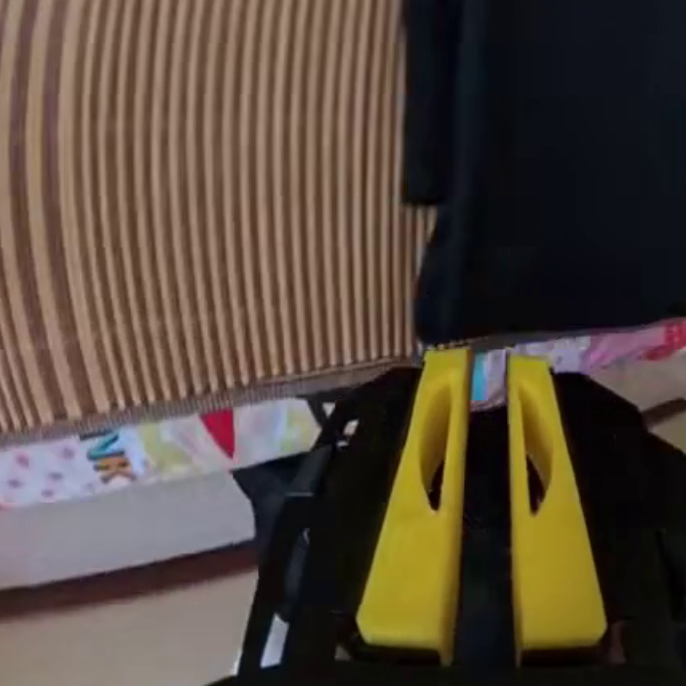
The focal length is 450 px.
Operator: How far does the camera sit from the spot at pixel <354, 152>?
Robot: approx. 13.4in
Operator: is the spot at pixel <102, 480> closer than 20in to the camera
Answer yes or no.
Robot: yes
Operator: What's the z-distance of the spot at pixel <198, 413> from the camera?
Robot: approx. 14.7in
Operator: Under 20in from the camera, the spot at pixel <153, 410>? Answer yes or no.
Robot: yes
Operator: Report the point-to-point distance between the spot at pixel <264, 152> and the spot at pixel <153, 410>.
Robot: approx. 8.4in
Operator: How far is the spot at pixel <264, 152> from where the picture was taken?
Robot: approx. 12.7in
